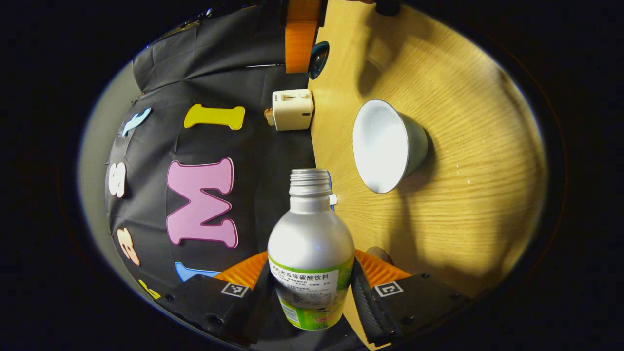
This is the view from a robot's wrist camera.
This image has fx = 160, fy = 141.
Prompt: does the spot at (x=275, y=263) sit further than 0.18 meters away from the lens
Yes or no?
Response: No.

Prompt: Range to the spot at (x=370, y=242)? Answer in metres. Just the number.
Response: 0.240

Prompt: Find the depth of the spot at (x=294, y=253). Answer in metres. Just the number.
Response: 0.081

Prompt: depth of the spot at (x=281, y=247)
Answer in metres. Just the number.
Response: 0.087

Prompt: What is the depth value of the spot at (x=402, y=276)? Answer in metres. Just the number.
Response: 0.072

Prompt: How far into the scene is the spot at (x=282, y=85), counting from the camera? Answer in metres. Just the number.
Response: 0.701

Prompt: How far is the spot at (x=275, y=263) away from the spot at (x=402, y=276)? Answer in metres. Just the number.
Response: 0.088

